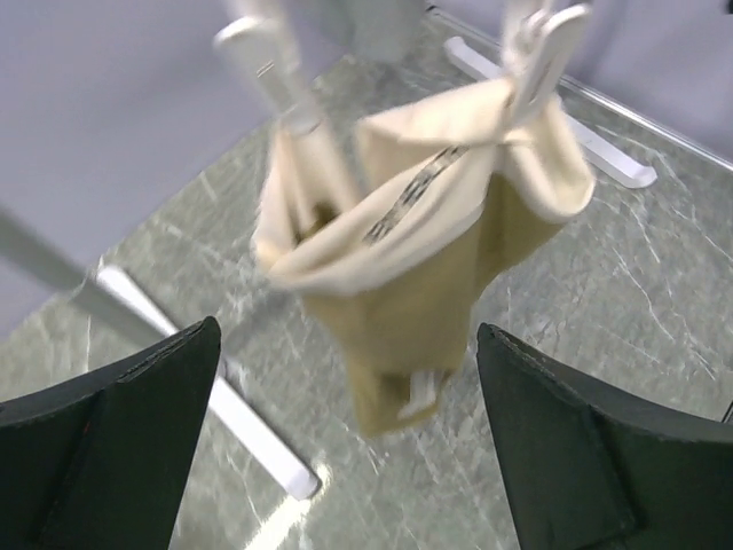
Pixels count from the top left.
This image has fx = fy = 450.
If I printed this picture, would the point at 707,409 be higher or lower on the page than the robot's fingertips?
lower

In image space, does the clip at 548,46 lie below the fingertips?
no

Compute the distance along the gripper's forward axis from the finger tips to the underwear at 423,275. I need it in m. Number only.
0.054

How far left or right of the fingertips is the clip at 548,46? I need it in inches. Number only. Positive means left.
-2.6

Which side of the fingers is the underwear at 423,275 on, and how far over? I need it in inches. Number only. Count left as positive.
-1.3

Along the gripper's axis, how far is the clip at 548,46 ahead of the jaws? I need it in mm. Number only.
74

